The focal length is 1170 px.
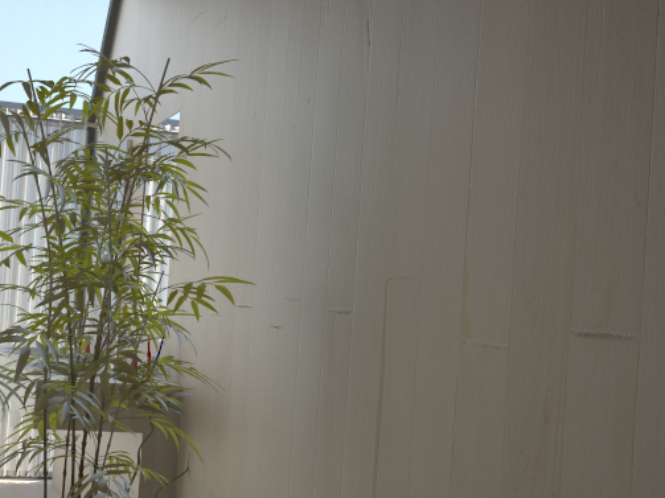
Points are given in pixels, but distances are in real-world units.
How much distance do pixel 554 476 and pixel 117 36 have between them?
4908 mm

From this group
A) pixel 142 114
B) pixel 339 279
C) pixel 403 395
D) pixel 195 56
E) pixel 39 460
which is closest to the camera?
pixel 403 395

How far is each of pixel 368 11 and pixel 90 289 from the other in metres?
0.94

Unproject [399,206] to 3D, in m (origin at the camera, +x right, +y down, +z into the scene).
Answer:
(0.14, -0.09, 2.52)

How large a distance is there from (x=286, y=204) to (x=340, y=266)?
1.60ft

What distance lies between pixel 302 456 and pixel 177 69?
2.24m

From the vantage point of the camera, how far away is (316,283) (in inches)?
117

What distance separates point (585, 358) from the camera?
1.82 m

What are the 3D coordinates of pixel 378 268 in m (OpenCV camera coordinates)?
(0.10, 0.04, 2.60)

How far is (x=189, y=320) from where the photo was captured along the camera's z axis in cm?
421

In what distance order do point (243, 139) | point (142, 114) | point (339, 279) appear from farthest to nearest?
point (142, 114), point (243, 139), point (339, 279)

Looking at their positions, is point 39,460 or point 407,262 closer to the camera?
point 407,262

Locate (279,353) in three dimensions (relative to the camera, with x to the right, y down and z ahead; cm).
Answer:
(-15, 29, 321)

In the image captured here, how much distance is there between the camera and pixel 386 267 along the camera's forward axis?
256 cm

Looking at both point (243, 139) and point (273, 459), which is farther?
point (243, 139)

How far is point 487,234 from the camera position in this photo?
2142 millimetres

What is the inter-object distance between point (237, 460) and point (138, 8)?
9.69 feet

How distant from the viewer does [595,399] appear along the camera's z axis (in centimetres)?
178

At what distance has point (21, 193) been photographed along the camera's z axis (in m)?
6.47

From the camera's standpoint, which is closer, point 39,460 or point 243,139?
point 243,139

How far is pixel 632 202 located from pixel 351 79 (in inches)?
48.4

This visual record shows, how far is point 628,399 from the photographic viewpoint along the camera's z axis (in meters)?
1.71

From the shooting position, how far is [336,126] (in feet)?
9.60
